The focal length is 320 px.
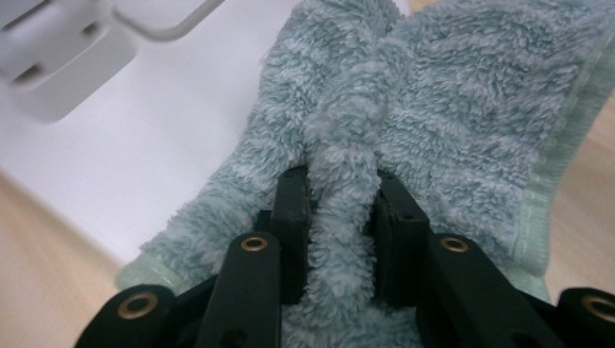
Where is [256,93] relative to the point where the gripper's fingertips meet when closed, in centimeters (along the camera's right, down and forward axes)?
(-3.2, -4.3, 3.1)

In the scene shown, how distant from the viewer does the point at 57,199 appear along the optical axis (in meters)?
0.12

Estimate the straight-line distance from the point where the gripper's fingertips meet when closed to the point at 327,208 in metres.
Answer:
0.03

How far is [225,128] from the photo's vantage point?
0.446ft

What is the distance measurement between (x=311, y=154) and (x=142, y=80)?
10.4 cm

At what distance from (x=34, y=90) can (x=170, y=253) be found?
12.3 cm

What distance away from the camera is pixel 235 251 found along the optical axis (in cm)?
6.3

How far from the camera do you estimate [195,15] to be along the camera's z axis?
0.17 metres

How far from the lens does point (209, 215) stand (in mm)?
88

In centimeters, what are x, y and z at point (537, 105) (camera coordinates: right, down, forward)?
(6.6, -2.0, 9.0)

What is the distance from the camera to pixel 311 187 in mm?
86

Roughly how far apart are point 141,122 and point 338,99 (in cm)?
9.4

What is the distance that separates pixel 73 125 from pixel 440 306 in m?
0.15

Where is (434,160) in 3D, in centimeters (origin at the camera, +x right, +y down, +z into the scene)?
(3.8, -0.4, 9.3)

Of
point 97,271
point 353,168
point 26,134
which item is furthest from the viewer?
point 26,134

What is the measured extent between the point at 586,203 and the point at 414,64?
0.304ft

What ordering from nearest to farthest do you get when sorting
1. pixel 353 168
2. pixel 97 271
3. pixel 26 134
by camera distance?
pixel 353 168 < pixel 97 271 < pixel 26 134

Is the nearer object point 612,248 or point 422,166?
point 422,166

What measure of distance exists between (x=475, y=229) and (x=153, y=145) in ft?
0.40

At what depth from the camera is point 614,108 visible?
14.3 centimetres

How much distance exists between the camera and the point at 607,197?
124mm

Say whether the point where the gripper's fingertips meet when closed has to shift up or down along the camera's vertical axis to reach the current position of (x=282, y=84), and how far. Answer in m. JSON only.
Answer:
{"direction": "up", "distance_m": 0.034}

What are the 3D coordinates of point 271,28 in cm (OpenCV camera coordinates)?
(-1.8, -7.5, 16.1)

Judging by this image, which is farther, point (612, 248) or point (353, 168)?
point (612, 248)

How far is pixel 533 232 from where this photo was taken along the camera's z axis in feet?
0.30

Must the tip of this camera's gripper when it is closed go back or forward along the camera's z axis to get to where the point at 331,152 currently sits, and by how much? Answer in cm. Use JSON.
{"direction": "back", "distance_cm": 2.8}

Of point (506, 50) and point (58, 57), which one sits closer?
point (506, 50)
